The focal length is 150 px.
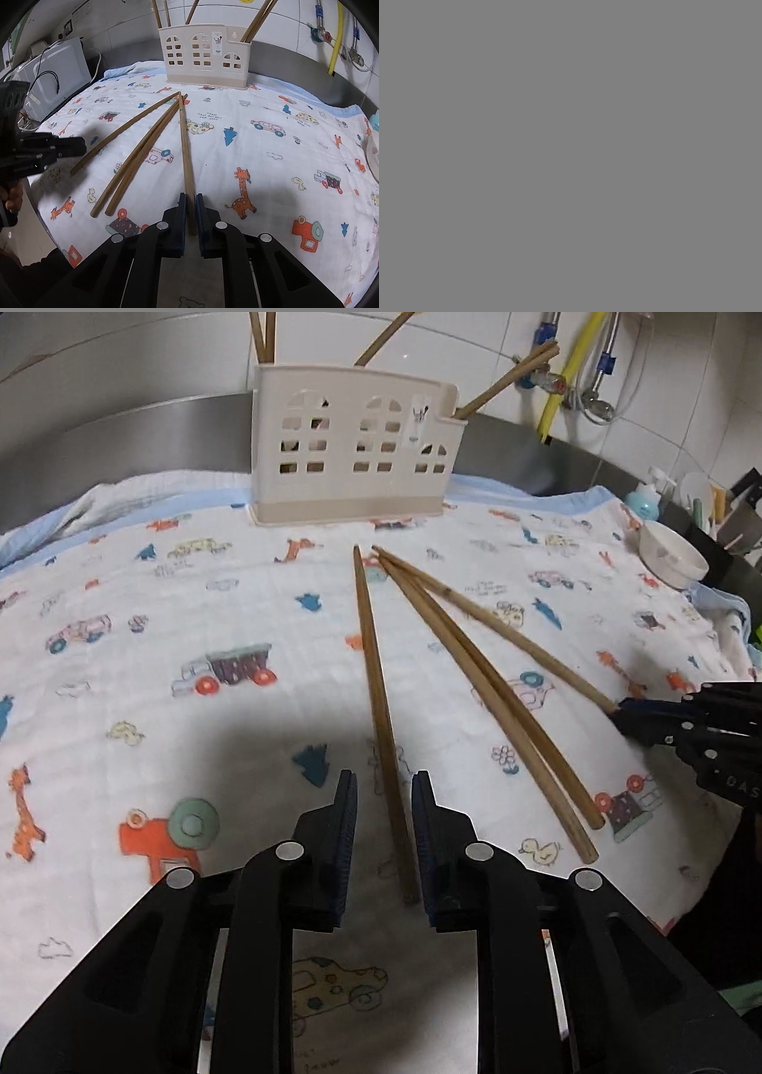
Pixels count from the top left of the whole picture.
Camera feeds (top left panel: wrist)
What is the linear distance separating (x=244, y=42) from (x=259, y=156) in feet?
0.739

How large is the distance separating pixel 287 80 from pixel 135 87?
1.367ft

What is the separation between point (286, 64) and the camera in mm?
263

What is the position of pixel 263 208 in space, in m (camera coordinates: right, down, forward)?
(0.069, 0.044, 0.117)

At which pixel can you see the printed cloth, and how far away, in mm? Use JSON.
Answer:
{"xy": [272, 151], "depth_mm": 159}

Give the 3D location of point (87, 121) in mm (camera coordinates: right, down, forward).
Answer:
(-209, -83, 240)

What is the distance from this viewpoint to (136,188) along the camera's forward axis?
13.9 cm

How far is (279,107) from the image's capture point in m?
0.224

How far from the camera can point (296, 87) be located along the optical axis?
0.291 metres

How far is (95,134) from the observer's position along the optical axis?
20.7 centimetres

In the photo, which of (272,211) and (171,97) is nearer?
(272,211)

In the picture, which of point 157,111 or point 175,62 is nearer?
point 157,111

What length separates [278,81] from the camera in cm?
30.2

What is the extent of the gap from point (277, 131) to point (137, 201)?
20.1 centimetres

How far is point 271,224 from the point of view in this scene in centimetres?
10.6

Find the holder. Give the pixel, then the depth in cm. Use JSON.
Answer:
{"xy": [203, 56], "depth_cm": 23.9}

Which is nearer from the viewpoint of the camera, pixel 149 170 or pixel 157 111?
pixel 149 170

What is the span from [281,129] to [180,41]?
254 millimetres

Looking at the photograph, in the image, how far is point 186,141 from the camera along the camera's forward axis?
0.173 metres
